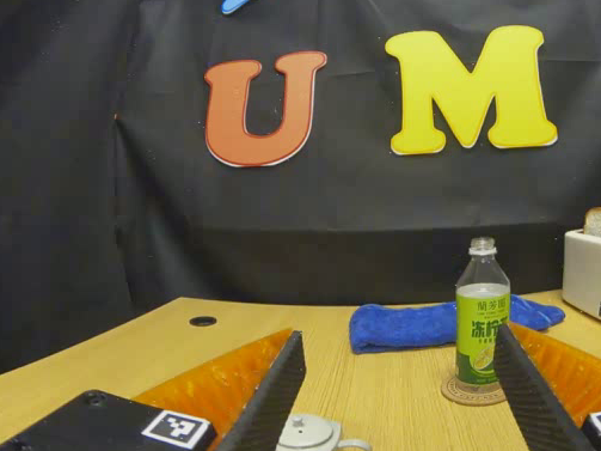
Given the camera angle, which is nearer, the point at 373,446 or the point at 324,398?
the point at 373,446

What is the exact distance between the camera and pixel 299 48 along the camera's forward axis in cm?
79.9

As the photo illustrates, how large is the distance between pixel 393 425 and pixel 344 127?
0.62 meters

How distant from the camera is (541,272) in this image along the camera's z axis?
0.64m

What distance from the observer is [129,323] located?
2.184 feet

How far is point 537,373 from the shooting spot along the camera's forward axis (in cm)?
9.4

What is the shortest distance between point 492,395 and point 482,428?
0.209ft

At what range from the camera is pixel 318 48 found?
77.8 centimetres

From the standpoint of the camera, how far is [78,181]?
0.83m

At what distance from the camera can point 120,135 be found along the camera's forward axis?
0.92 metres

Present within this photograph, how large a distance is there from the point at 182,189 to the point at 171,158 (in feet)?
0.30

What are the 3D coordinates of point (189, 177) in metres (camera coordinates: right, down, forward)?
(-0.267, -0.119, 0.875)

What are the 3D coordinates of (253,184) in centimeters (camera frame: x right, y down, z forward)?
(-10.3, -9.7, 82.3)

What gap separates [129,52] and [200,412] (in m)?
1.14

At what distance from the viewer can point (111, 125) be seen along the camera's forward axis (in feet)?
2.96

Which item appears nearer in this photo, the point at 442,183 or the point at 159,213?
the point at 442,183

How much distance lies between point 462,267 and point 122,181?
83.9 cm

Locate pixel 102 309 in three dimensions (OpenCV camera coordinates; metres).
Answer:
(-0.510, 0.248, 0.852)

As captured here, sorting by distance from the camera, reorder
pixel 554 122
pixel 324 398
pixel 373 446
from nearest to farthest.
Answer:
1. pixel 373 446
2. pixel 324 398
3. pixel 554 122

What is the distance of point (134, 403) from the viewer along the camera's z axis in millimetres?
86

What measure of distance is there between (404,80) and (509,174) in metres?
0.31

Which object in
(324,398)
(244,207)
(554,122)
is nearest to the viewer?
(324,398)

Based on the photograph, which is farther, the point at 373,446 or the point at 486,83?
the point at 486,83
